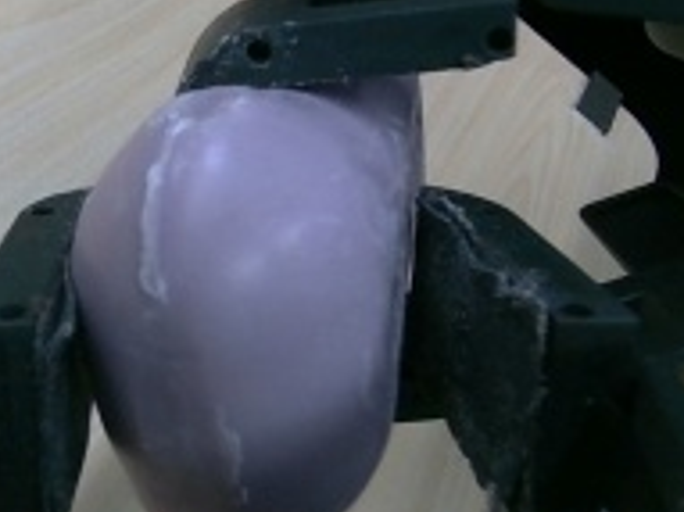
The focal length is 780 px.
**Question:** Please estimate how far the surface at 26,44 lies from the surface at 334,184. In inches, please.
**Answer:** 7.8 in

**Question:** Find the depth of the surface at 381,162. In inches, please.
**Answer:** 3.4 in

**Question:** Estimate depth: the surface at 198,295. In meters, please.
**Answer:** 0.071 m

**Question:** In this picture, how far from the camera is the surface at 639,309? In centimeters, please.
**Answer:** 10.5 cm

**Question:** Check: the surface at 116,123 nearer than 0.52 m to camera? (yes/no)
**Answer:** Yes

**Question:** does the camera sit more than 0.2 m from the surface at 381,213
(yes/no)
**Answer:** No

